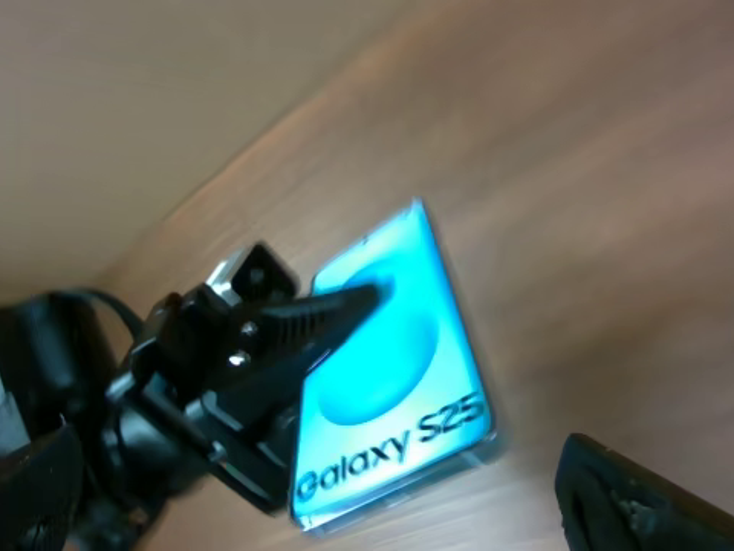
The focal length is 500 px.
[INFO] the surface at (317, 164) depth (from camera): 23in
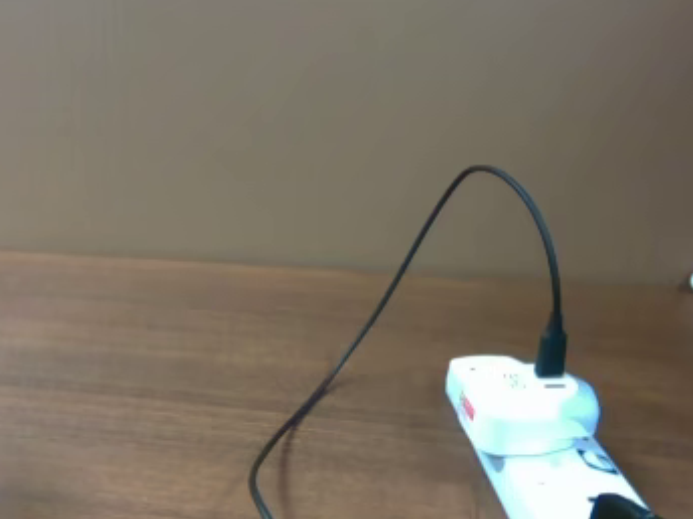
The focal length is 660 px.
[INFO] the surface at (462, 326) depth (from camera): 22in
